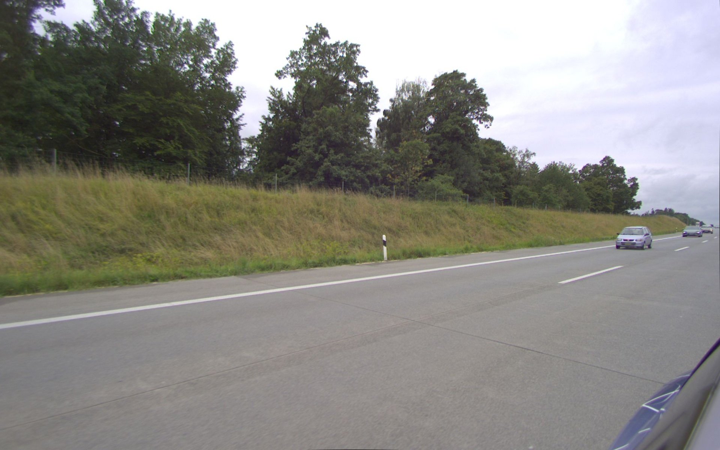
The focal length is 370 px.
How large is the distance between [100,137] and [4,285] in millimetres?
37641

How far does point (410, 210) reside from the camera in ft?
89.9

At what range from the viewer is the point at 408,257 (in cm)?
1693

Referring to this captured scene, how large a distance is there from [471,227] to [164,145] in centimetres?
3095

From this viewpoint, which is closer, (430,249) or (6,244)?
(6,244)

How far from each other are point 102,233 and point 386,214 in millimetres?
15739

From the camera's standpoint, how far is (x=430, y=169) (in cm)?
4770

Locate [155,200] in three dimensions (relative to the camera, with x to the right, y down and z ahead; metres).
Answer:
(-8.52, -0.83, 15.87)

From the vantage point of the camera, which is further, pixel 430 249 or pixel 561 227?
pixel 561 227

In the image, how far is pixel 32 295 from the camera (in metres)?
7.76

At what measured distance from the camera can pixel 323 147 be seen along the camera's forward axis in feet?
107

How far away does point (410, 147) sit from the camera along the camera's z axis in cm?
3633

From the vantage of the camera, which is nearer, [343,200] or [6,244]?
[6,244]

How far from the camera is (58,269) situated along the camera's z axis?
9056mm

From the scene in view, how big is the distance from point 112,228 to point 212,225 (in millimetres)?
3768

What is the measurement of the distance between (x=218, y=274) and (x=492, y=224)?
2778 centimetres

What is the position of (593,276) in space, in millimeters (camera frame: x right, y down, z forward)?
(6827, 1530, 10661)

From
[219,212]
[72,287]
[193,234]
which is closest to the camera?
[72,287]

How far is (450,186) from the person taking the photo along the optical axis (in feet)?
133

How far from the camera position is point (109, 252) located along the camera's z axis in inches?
499

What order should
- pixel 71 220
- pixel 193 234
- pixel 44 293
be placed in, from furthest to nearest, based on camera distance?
pixel 193 234 → pixel 71 220 → pixel 44 293

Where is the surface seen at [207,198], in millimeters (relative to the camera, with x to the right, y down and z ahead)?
(-7021, -1004, 17639)

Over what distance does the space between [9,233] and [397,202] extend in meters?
21.5
